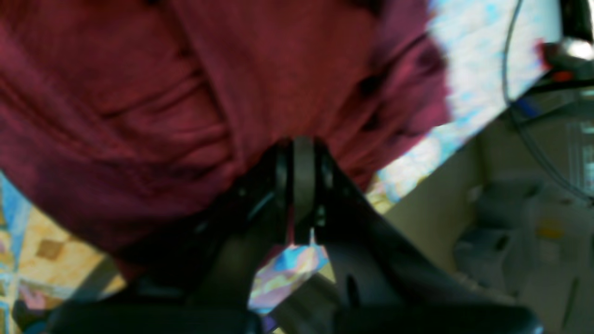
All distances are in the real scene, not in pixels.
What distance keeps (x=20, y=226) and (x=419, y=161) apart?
0.881 feet

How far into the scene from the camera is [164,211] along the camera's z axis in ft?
0.384

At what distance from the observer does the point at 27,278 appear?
0.094m

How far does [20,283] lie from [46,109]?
0.220 ft

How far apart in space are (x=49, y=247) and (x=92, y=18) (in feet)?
0.309

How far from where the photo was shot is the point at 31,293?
0.096 meters

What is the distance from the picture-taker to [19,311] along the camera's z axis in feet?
0.307

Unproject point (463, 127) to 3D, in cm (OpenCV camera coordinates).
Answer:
(18.8, -4.8, 29.2)

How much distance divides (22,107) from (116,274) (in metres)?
0.075

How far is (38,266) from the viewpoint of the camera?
0.097m

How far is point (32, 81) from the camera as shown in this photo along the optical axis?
0.308ft

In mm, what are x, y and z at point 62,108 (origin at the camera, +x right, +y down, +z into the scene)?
(-95, -24, 99)

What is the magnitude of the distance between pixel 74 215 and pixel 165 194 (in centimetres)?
3.4

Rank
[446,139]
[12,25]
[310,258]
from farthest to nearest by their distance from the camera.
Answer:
[446,139] > [310,258] > [12,25]

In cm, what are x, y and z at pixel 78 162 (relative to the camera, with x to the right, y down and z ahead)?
(-9.2, -0.3, 10.3)

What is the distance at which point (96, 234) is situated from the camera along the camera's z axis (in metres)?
0.105

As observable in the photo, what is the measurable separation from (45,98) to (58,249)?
60 mm

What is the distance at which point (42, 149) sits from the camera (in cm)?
9.6

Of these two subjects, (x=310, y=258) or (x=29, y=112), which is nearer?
(x=29, y=112)

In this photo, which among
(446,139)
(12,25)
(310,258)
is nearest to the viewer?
(12,25)

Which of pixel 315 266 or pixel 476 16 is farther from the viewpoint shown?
pixel 476 16

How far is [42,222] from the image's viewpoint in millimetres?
97
